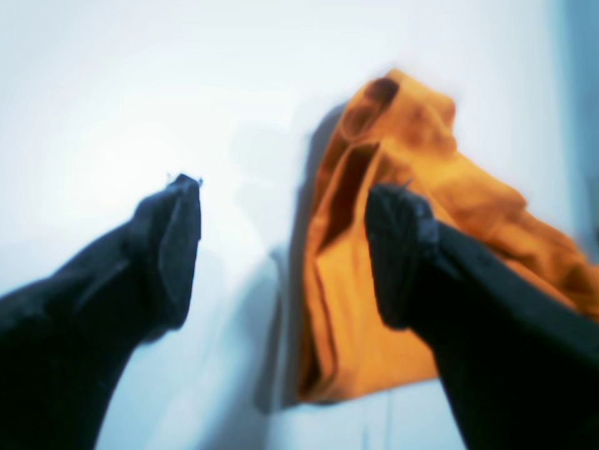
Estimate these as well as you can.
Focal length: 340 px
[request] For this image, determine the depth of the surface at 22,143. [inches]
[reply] 3.9 inches
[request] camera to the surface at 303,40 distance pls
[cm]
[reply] 18.4 centimetres
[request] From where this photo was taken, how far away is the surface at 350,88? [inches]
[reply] 8.0 inches
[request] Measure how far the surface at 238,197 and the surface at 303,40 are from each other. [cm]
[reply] 10.2 centimetres
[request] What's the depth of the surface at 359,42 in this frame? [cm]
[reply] 21.7 centimetres
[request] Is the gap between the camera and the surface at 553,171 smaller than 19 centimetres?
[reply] No
